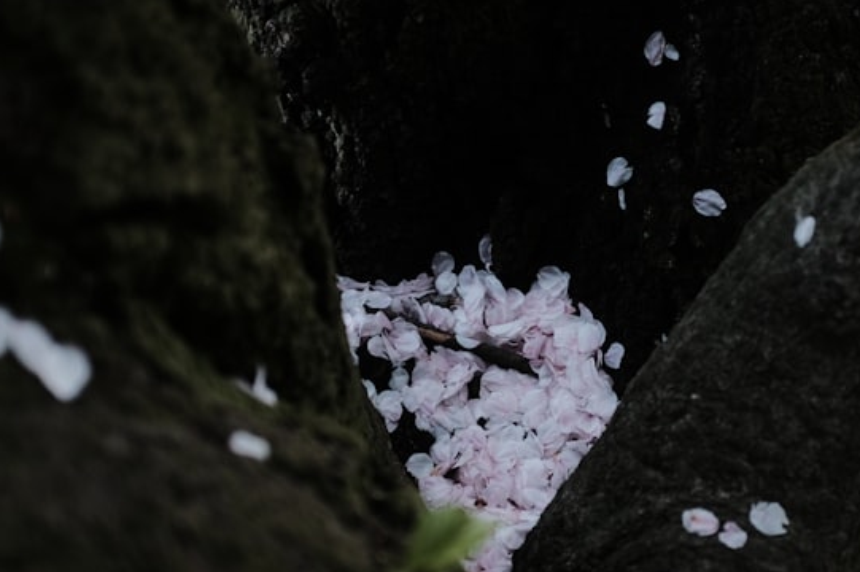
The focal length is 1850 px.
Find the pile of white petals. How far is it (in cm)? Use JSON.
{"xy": [487, 396], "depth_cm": 101.3}
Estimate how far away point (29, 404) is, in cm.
55.1
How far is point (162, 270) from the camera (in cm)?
61.9
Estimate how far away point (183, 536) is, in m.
0.553
